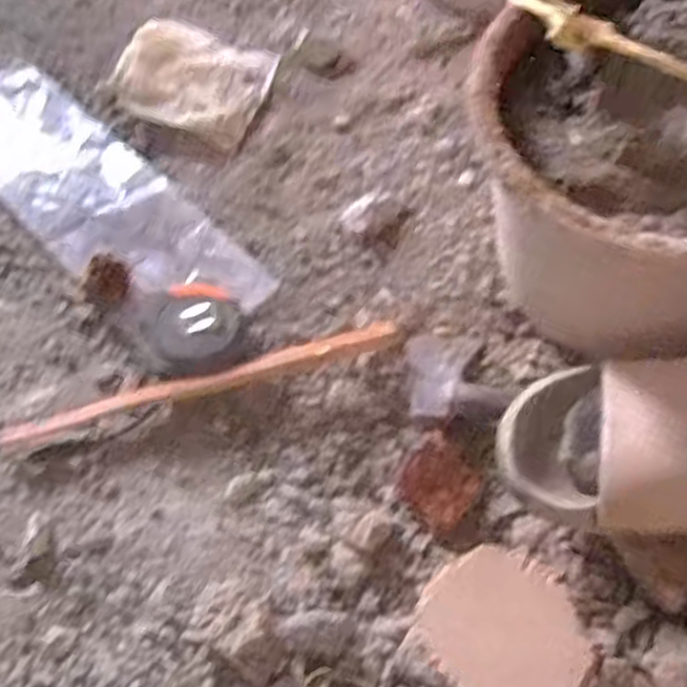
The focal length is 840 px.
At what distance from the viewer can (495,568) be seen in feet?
1.751

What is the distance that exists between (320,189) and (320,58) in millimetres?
151

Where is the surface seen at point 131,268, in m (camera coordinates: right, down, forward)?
(-0.165, -0.059, 0.651)

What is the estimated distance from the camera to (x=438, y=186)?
0.699 metres

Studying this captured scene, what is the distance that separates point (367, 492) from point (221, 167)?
12.31 inches

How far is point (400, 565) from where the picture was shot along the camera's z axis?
1.776 feet

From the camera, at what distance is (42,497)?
0.538 meters

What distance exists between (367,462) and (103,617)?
194mm

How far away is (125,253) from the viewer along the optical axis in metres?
0.654

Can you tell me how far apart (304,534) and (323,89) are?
1.362 ft

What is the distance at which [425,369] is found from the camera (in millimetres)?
599

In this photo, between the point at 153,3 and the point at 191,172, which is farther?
the point at 153,3

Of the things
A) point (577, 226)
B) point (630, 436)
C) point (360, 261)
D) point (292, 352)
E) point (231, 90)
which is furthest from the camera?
point (231, 90)

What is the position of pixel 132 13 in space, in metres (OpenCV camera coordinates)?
(-0.202, -0.317, 0.796)

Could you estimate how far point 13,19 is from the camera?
78.0 centimetres

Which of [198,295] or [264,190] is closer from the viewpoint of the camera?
[198,295]

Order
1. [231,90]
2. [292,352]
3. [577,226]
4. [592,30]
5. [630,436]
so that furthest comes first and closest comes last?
1. [231,90]
2. [292,352]
3. [630,436]
4. [577,226]
5. [592,30]

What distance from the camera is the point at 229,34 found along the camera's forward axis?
0.791 m

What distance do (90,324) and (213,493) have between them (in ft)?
0.539

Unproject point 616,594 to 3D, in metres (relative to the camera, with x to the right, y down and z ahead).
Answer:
(0.172, 0.158, 0.535)

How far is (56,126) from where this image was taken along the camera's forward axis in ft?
2.337

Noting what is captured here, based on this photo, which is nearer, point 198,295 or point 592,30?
point 592,30

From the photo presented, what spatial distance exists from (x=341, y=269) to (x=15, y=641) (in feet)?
1.121
